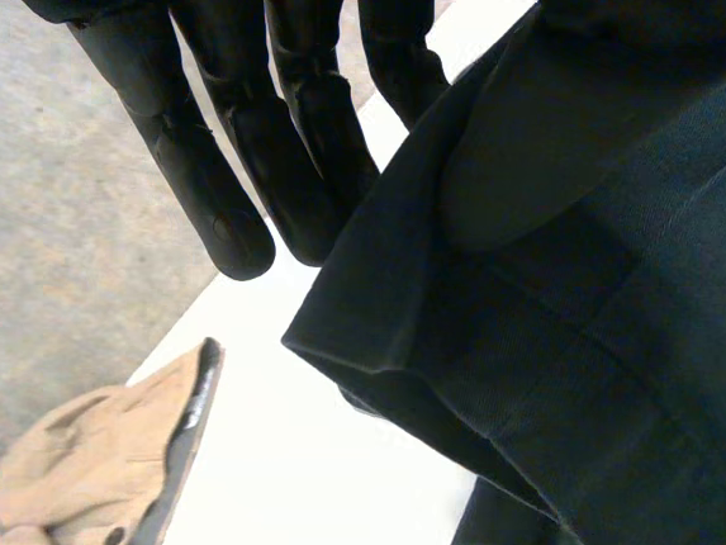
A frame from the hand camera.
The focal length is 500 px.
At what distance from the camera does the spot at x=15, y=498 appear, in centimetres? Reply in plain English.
Measured from the camera, the spot at x=15, y=498 is 60cm away.
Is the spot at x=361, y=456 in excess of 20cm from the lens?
yep
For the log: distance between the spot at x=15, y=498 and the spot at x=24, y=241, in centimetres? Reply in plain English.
The distance of the spot at x=15, y=498 from the spot at x=24, y=241 is about 32cm.
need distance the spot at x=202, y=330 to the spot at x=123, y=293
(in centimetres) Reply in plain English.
The distance of the spot at x=202, y=330 from the spot at x=123, y=293 is about 15cm.
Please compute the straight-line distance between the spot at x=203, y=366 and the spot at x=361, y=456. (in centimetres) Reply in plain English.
A string stretched from the spot at x=203, y=366 to the spot at x=361, y=456 would measure 28cm.
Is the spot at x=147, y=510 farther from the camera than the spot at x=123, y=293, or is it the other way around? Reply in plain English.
Of the spot at x=147, y=510 and the spot at x=123, y=293, the camera is farther from the spot at x=123, y=293.
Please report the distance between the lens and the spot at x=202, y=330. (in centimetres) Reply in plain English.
From where the picture was taken, the spot at x=202, y=330 is about 67cm away.
